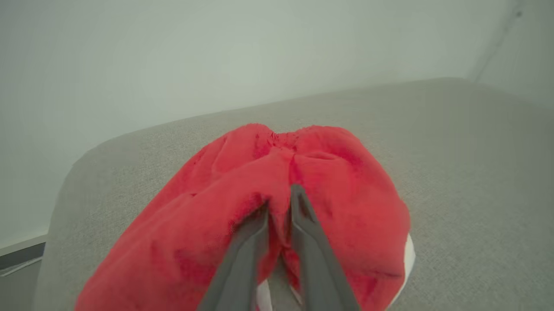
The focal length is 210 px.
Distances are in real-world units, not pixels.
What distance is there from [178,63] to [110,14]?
0.121 metres

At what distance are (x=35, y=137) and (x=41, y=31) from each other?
0.640ft

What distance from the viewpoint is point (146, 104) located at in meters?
0.440

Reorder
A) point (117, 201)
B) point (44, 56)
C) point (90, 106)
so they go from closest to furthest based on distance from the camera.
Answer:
point (117, 201)
point (44, 56)
point (90, 106)

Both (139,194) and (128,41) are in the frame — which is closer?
(139,194)

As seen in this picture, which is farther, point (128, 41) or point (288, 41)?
point (288, 41)

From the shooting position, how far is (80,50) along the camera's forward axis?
33.7cm

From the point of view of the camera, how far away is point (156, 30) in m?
0.367

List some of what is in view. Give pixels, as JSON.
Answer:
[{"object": "red garment", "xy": [337, 207]}, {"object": "seat", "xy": [454, 151]}]

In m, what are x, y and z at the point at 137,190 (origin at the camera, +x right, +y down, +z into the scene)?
(-0.124, 0.017, 0.190)

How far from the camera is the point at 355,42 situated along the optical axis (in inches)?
20.09

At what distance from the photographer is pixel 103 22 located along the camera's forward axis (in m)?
0.329

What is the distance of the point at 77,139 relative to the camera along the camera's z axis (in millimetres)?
420

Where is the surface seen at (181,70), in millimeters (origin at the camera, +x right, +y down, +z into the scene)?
(-190, -204, 427)

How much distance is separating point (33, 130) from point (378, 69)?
775 mm

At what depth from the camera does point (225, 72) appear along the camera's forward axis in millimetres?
463

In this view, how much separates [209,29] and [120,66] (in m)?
0.175

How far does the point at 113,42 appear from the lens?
35.1 cm
